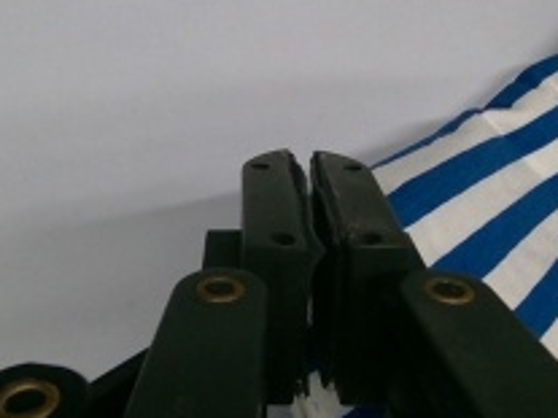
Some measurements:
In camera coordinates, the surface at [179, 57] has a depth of 18.6 centimeters.
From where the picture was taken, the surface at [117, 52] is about 18.0 centimeters away.
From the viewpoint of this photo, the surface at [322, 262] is 9.4 centimeters away.
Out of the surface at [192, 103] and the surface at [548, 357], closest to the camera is the surface at [548, 357].
